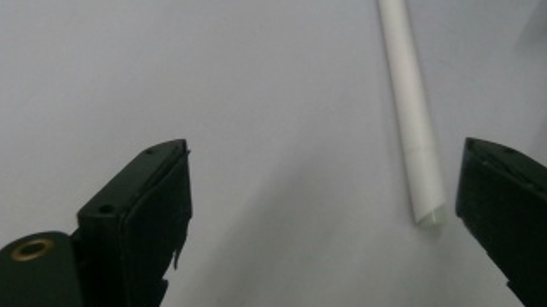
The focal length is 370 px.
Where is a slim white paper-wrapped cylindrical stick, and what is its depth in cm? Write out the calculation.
Pixel: (407, 80)
Opposite edges: (392, 82), (420, 78)
Size in the image = √((420 - 392)² + (82 - 78)²) = 28 px
Actual size ≈ 1.3 cm
Distance from the camera = focal length · actual size / size in the image = 370 · 1.3 / 28 = 17.2 cm
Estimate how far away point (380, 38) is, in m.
0.176
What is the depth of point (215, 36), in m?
0.180
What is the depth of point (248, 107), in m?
0.165
